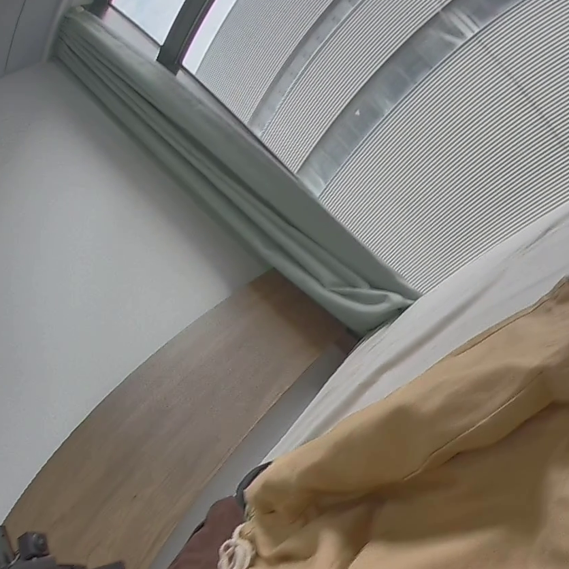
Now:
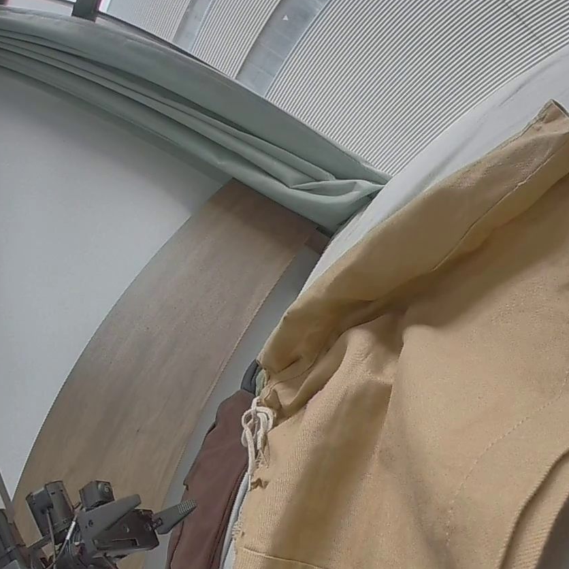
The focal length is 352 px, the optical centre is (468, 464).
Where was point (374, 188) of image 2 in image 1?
[403, 304]
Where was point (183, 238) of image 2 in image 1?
[217, 316]
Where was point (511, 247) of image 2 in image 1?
[479, 523]
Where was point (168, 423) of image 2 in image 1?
[165, 496]
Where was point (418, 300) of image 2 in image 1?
[385, 530]
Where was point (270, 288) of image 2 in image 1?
[290, 383]
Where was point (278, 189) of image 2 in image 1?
[315, 288]
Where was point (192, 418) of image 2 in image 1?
[189, 497]
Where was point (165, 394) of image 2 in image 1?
[168, 467]
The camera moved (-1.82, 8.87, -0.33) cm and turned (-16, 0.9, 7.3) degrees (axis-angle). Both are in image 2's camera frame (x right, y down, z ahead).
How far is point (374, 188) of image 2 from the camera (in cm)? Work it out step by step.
In image 1: (403, 304)
Lens distortion: too large to triangulate
Depth ≈ 96.8 cm
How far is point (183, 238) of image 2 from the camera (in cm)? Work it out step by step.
In image 1: (217, 316)
Lens distortion: too large to triangulate
Depth ≈ 80.9 cm
